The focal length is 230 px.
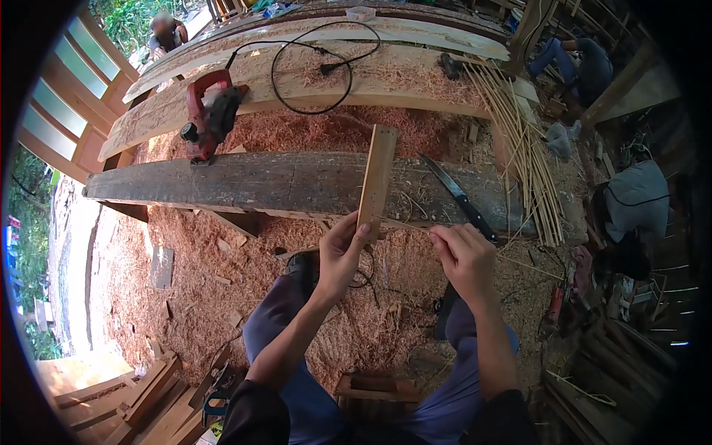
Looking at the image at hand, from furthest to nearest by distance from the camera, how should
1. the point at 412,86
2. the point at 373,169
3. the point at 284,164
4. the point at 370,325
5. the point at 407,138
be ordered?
the point at 407,138
the point at 370,325
the point at 412,86
the point at 284,164
the point at 373,169

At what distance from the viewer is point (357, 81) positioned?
49.1 centimetres

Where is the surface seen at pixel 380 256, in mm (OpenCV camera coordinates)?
(91, 122, 894)

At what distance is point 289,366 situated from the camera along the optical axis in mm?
328

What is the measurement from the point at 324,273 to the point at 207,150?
1.285 feet

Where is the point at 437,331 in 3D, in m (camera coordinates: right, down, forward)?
(0.330, 0.432, 0.822)

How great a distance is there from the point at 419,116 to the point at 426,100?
50.9 cm

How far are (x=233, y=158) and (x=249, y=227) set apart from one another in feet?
1.529

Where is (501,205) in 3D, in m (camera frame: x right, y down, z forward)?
(0.289, -0.040, 0.390)

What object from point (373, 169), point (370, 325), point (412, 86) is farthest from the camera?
point (370, 325)

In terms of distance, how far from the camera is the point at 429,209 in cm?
39.1

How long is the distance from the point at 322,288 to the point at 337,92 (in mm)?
443

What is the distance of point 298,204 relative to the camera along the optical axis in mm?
405

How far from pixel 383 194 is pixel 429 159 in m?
0.147

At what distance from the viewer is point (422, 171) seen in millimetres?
411

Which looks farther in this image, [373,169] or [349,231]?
[349,231]

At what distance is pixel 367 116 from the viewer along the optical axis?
0.954 metres

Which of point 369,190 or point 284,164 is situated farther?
point 284,164

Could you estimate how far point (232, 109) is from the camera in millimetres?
443

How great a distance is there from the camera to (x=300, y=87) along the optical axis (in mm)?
495

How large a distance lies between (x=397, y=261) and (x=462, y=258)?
61.8cm

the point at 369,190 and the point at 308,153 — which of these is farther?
the point at 308,153

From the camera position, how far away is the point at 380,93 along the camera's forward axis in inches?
18.91
